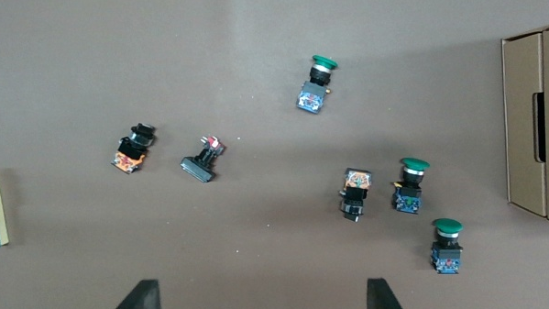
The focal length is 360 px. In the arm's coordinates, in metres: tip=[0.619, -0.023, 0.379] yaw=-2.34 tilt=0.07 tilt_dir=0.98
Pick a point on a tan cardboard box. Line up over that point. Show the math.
Tan cardboard box: at (540, 123)
Where the gripper would land: (293, 167)
Error right in the image ~ 0.316 m
Error up in the image ~ 0.065 m
Image right, in the arm's axes = (cos(yaw), sin(yaw)) = (cos(-2.34), sin(-2.34)) = (-0.696, -0.718)
Image up, in the arm's axes = (-sin(yaw), cos(yaw)) = (0.718, -0.696)
Move = error right * image right + error up * image up = 0.316 * (-0.696, -0.718) + 0.065 * (0.718, -0.696) = (-0.173, -0.272) m
Target = tip + move = (0.619, -0.023) + (-0.173, -0.272) = (0.446, -0.295) m
Length of the move = sqrt((-0.173)**2 + (-0.272)**2) = 0.322 m
Lined up to begin with (within 0.02 m)? 0.322 >= 0.02, so no
